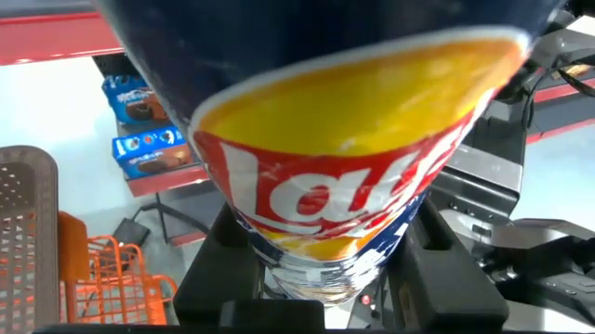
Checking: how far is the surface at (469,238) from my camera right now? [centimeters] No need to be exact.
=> 42
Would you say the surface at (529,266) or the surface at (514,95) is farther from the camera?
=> surface at (514,95)
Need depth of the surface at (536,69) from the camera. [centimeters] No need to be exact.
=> 44
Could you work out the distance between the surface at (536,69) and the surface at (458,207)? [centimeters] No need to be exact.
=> 23
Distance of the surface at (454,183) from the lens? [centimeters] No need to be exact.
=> 45
